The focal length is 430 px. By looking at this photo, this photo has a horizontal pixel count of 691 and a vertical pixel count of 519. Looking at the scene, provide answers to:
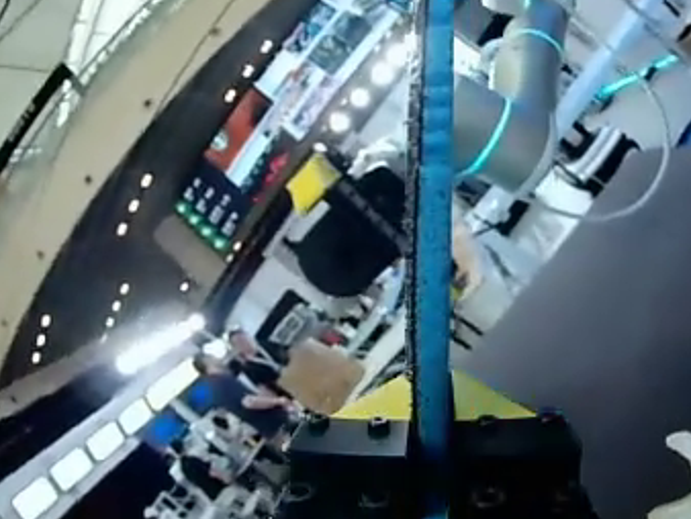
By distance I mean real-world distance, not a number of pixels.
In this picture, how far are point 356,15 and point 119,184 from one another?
4455 millimetres

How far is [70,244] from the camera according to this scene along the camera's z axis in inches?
229.29

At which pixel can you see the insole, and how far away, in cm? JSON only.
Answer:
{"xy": [434, 156], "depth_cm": 8.3}

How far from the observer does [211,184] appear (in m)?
6.807

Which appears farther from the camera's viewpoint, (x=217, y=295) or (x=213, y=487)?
(x=217, y=295)

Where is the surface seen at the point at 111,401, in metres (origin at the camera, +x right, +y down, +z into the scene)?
(-3.780, 2.288, 5.883)

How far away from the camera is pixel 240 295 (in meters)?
7.236

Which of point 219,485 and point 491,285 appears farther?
point 219,485

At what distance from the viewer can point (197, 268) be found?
7.113 meters

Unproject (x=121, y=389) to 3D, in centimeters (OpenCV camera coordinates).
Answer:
(-370.1, 214.6, 615.2)

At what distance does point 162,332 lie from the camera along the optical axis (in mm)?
7169

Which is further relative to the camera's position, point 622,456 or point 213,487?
point 213,487

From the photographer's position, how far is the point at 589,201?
125.14 inches

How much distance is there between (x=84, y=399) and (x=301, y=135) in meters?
5.519

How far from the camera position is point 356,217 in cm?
32.7

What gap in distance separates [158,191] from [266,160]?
191.5 cm

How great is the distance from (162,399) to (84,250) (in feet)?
8.610

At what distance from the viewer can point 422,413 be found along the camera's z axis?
0.277 feet
